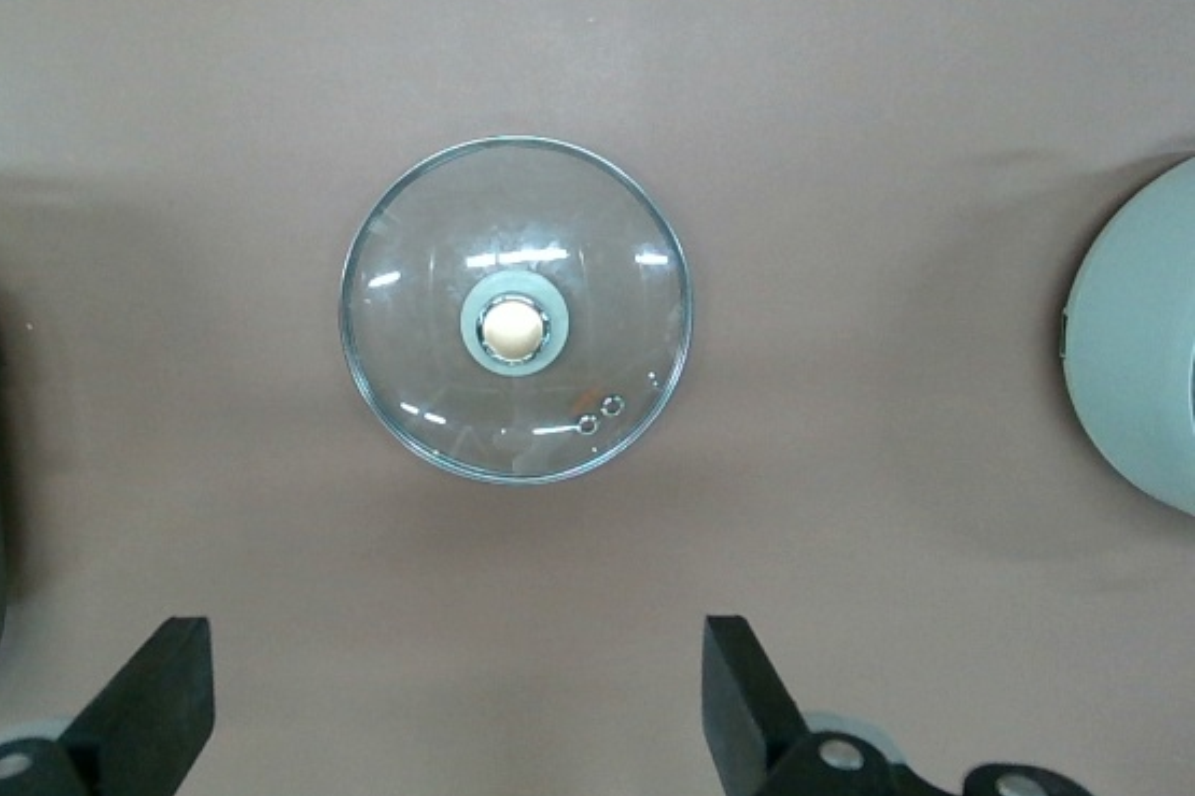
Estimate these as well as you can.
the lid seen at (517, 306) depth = 0.521 m
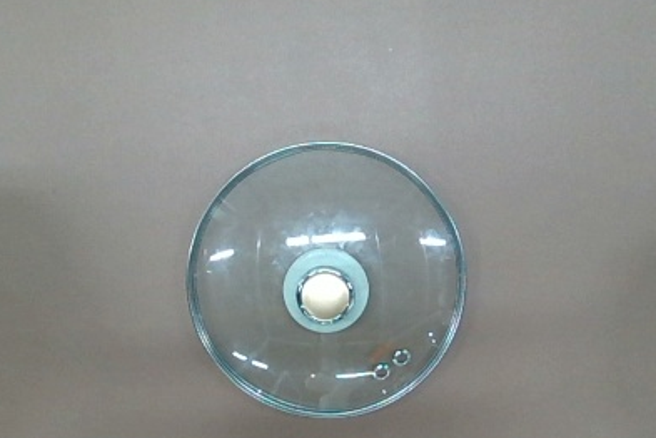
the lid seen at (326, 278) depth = 0.513 m
